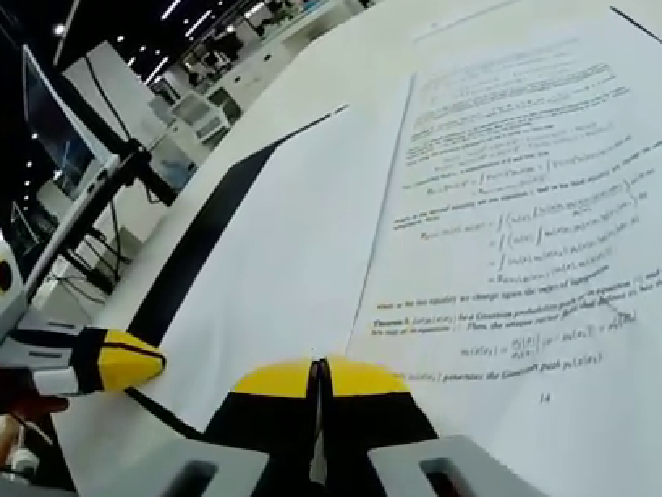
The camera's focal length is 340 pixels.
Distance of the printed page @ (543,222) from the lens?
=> 10.9 cm.
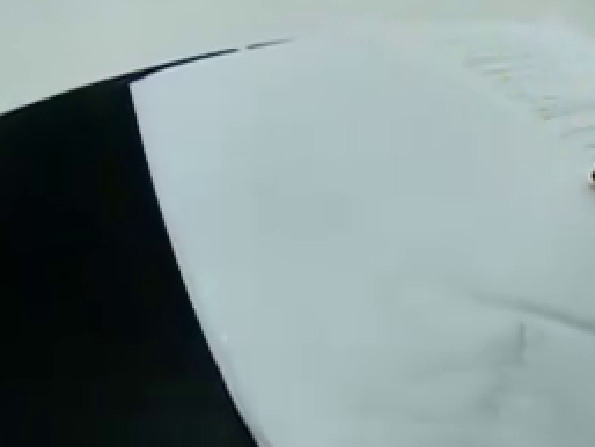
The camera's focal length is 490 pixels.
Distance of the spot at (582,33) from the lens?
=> 40.3 cm.
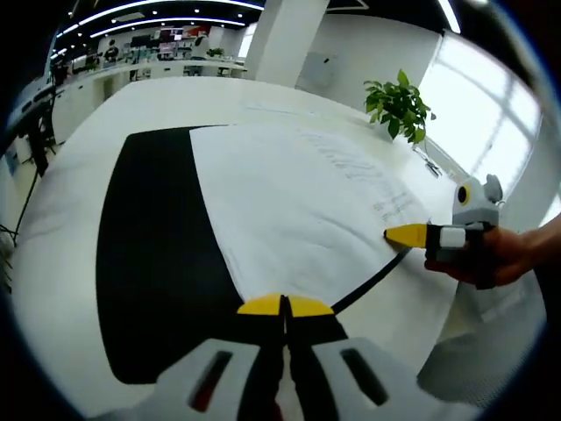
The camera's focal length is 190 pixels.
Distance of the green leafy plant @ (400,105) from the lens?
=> 63.8 cm.
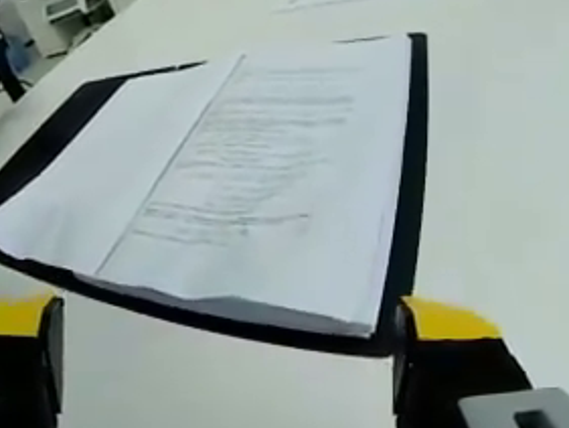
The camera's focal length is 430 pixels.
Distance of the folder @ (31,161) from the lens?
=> 45.2 cm.
